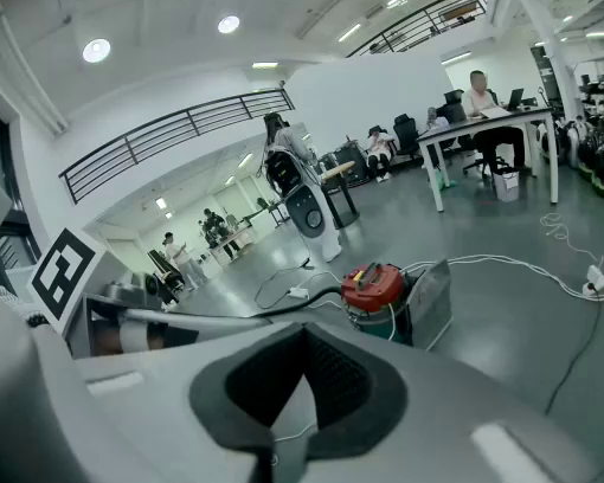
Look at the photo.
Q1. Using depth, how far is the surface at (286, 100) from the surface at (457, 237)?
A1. Roughly 18.2 feet.

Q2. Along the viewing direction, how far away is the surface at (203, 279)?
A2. Roughly 13.2 feet.

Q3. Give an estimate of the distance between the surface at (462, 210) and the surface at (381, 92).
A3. Roughly 11.2 feet.

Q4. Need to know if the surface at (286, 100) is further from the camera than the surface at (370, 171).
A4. Yes.

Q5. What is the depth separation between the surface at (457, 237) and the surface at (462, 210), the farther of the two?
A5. Roughly 0.7 feet.

